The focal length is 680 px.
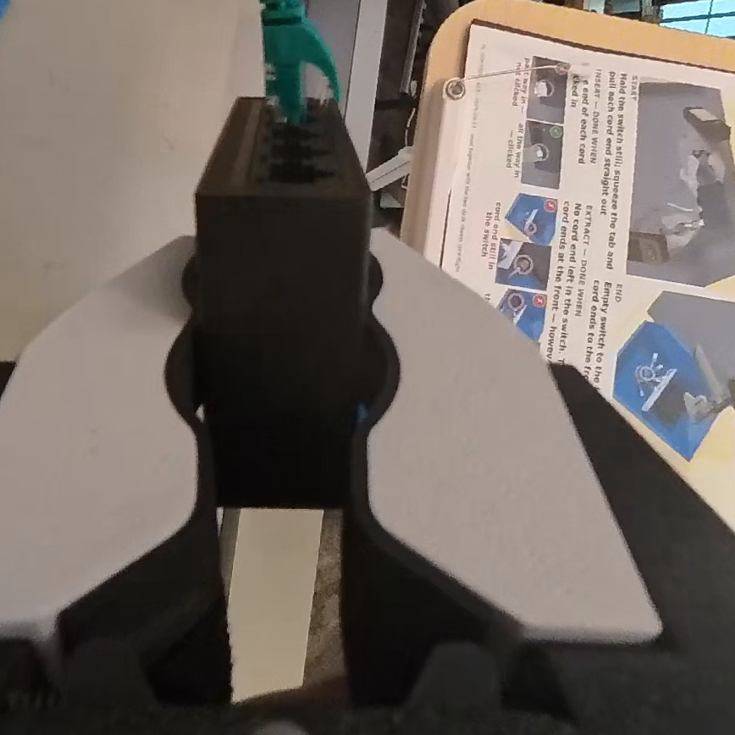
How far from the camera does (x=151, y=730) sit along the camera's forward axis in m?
0.053

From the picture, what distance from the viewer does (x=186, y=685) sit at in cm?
31.6

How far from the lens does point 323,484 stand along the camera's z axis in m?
0.108

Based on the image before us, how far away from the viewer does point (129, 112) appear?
1.058ft

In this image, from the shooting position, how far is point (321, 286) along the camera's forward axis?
0.303 feet

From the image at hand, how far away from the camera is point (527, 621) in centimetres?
6.8

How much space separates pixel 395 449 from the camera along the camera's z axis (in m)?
0.083
